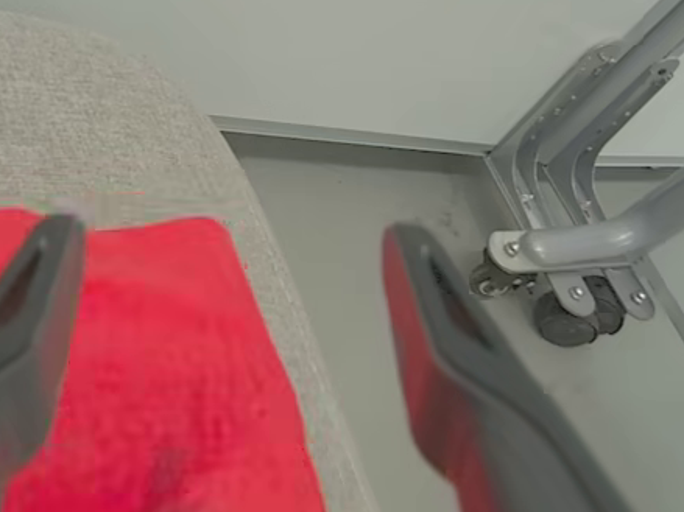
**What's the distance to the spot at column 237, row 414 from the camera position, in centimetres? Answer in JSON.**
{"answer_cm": 17.9}

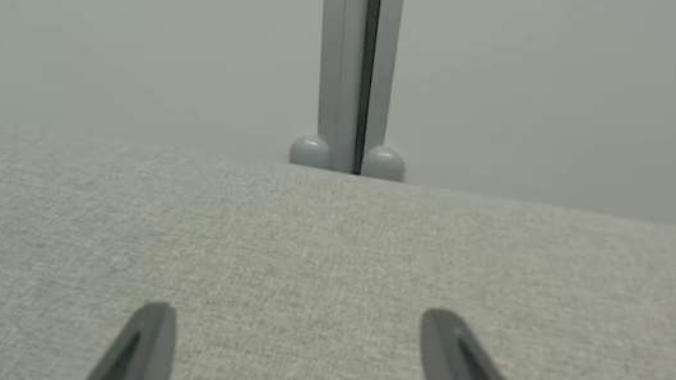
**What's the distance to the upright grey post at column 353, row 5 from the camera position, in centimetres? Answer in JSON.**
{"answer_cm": 54.6}

